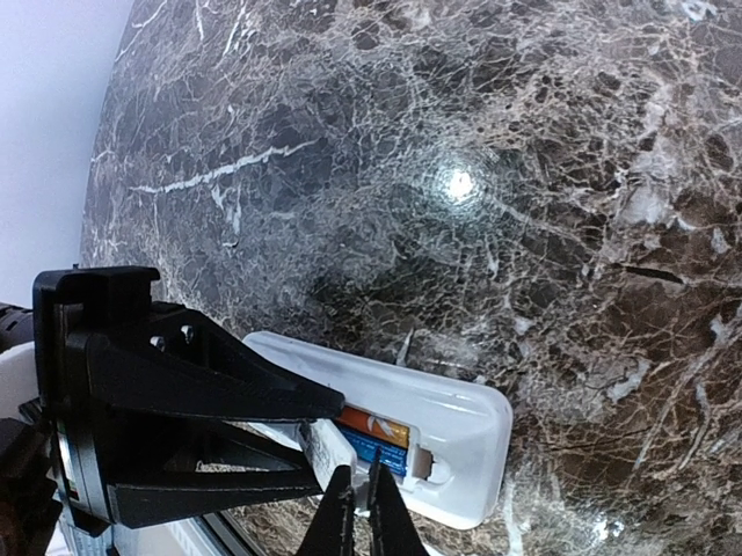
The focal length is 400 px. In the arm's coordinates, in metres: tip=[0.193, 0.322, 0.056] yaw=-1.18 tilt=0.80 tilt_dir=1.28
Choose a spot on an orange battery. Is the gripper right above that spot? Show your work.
Orange battery: pixel (379, 428)
Where the gripper would land: (416, 448)
Error right in the picture ≈ -0.015 m
Error up in the picture ≈ 0.004 m
Picture right, in the arm's axes = (cos(yaw), sin(yaw)) = (cos(-1.18), sin(-1.18)) = (0.381, -0.925)
Picture up, in the arm's axes = (-sin(yaw), cos(yaw)) = (0.925, 0.381)
Move = error right * picture right + error up * picture up = -0.015 * (0.381, -0.925) + 0.004 * (0.925, 0.381) = (-0.002, 0.015) m
Target = tip + move = (0.193, 0.322) + (-0.002, 0.015) = (0.191, 0.337) m
Distance to move = sqrt((-0.002)^2 + 0.015^2) = 0.015 m
Lined up (within 0.02 m)? 0.015 < 0.02, so yes
